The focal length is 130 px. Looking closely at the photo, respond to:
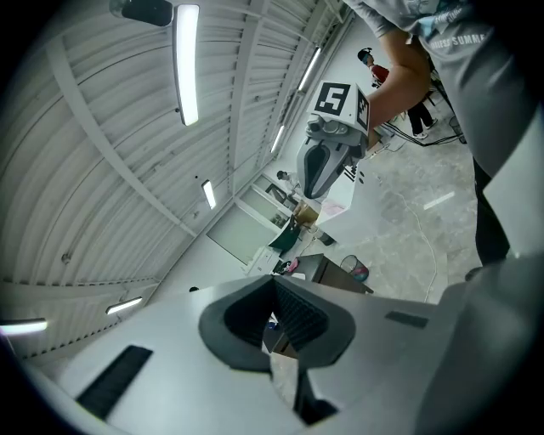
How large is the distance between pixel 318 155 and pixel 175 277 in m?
4.603

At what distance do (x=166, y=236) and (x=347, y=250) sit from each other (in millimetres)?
3652

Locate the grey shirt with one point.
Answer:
(476, 68)

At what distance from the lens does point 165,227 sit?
2.225m

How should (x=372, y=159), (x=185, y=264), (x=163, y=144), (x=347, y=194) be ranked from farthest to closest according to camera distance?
(x=185, y=264) > (x=372, y=159) > (x=347, y=194) > (x=163, y=144)

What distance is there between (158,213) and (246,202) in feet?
10.288

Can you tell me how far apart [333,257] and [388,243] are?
2.965ft

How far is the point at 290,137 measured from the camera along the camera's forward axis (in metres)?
4.328

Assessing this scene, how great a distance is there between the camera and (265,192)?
193.60 inches

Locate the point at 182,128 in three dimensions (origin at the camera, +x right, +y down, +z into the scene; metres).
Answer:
(-1.192, -1.158, 1.295)

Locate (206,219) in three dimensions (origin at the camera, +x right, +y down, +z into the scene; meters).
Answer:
(-2.081, 0.114, 3.819)

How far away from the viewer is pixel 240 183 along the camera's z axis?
4584 mm

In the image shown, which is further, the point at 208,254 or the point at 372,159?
the point at 208,254

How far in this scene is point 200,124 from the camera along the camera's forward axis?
149.6cm

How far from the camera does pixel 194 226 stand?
11.309ft

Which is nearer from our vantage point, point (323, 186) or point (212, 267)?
point (323, 186)

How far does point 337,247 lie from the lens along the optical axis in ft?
6.558

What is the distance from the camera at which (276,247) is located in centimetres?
404.8
